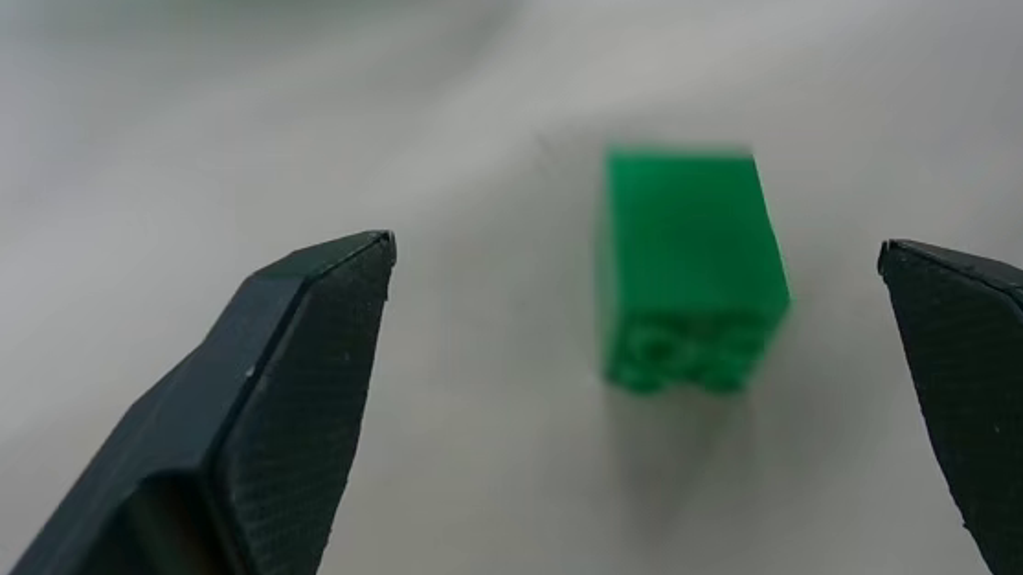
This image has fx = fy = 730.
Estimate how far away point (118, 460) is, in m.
0.057
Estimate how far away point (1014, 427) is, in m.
0.072
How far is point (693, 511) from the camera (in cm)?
13.0
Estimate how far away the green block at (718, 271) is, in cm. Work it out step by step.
Real size ≈ 3.0 cm
Edge pixels: (615, 270), (785, 272)
Size in pixels = sqrt((785 - 615)^2 + (272 - 270)^2) = 170 px
Depth = focal length * real size / size in pixels = 730 * 3.0 / 170 = 12.9 cm
